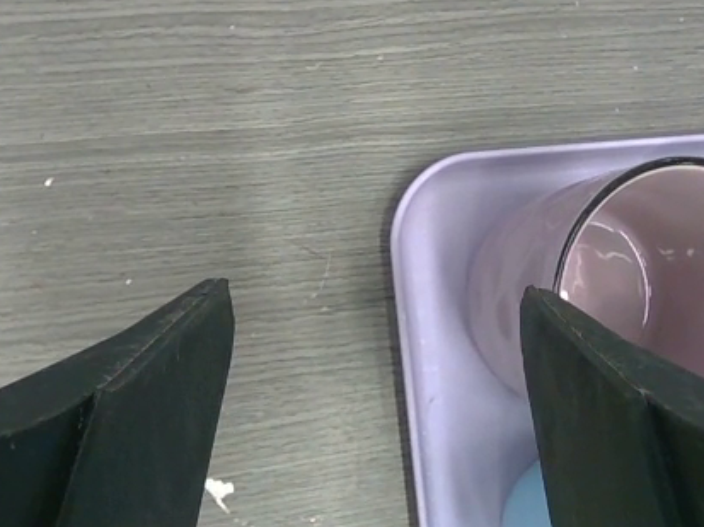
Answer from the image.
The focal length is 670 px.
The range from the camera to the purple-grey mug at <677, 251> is 243 millimetres.
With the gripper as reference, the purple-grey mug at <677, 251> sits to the right.
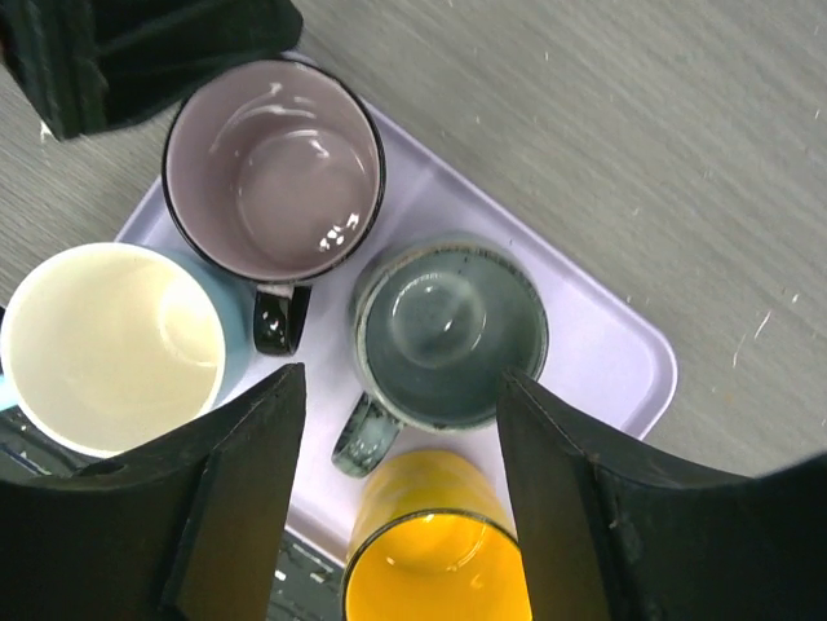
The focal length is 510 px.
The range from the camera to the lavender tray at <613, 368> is 302 millimetres.
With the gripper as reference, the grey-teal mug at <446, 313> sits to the right.
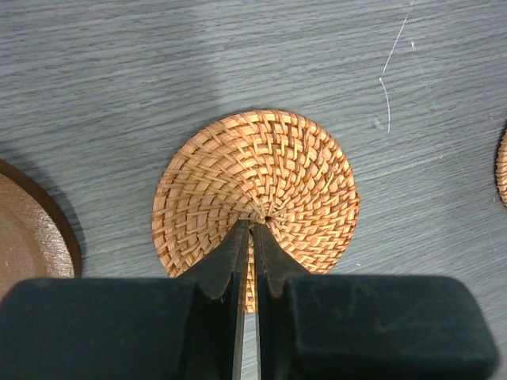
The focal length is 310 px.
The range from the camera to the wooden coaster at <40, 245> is 126 millimetres.
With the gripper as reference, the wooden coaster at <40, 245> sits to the left.
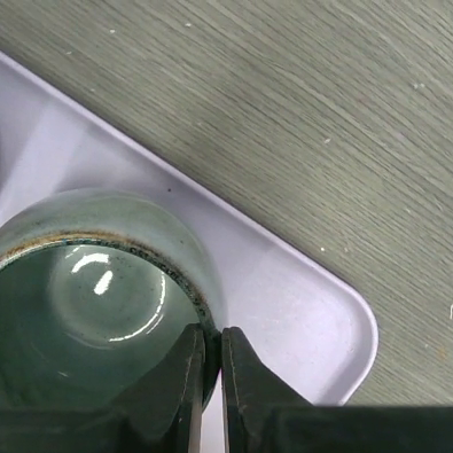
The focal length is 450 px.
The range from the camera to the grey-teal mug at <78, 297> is 193 millimetres.
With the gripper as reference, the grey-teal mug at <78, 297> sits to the left.
